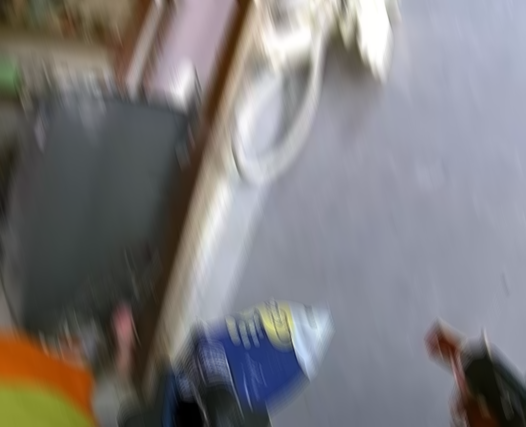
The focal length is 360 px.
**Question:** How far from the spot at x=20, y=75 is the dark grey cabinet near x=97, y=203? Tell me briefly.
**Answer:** Approximately 96.3 centimeters.

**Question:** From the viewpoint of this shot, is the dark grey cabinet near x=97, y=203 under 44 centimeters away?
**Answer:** No.

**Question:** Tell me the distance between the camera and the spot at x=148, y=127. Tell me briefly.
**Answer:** I'd estimate 105.8 centimeters.

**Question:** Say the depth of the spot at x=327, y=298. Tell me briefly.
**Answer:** Looks like 71.0 centimeters.

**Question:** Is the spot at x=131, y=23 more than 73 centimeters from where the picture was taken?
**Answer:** Yes.

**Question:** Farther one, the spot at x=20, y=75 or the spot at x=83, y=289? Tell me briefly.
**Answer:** The spot at x=20, y=75, it's more distant.

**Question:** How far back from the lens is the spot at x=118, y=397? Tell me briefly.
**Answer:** Close to 86.0 centimeters.

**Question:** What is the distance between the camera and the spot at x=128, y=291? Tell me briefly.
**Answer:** I'd say 104.6 centimeters.

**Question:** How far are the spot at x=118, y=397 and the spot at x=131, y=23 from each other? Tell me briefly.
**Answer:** The distance is about 187.0 centimeters.

